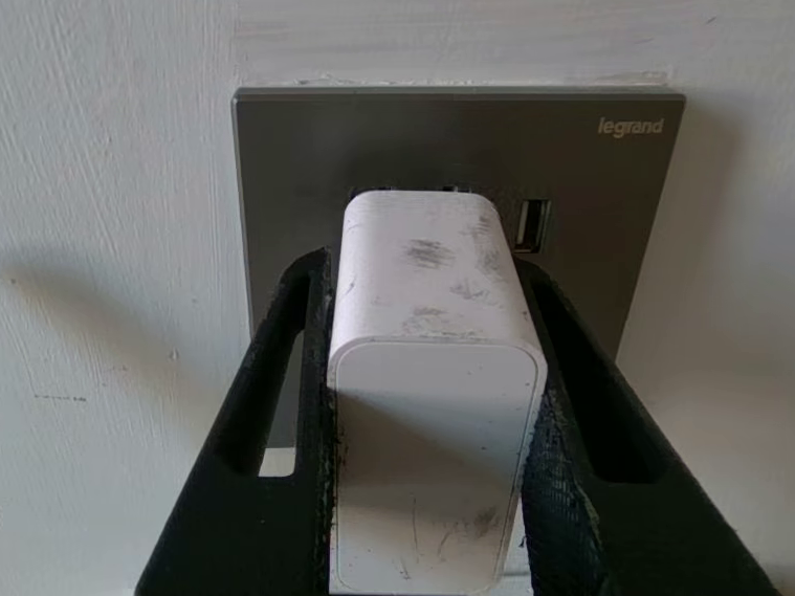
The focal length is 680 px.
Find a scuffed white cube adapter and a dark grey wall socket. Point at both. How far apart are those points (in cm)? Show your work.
Scuffed white cube adapter: at (438, 370), depth ≈ 9.1 cm
Dark grey wall socket: at (559, 150), depth ≈ 13.3 cm
Offset in the image plane ≈ 4.9 cm
Depth offset = 13.3 - 9.1 = 4.2 cm
Distance = √(offset in the image plane² + depth offset²) = √(4.9² + 4.2²) = 6.5 cm
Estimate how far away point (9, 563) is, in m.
0.196
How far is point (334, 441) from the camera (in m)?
0.095
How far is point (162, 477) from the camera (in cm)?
18.3
